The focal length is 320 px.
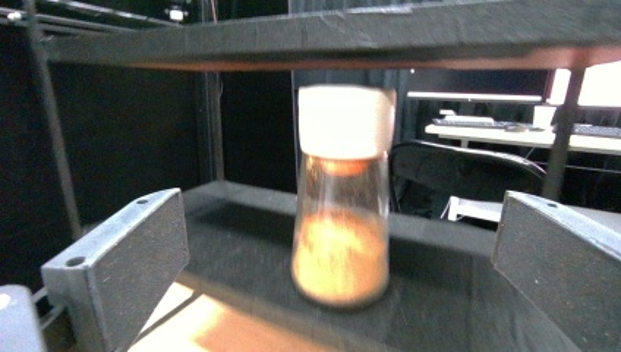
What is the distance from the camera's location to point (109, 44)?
0.29 meters

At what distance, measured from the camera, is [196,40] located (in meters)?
0.24

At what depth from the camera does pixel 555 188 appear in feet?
1.07

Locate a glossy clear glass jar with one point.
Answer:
(340,194)

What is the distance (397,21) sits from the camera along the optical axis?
0.18 m

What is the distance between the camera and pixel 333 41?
198 mm

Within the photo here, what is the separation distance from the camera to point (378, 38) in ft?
0.61

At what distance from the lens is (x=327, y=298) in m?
0.20

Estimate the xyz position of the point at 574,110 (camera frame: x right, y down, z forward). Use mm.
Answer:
(261, -64, 311)

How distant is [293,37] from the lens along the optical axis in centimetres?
20.9

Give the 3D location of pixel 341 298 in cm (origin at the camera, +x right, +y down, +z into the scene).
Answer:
(2.0, 7.7, 20.0)
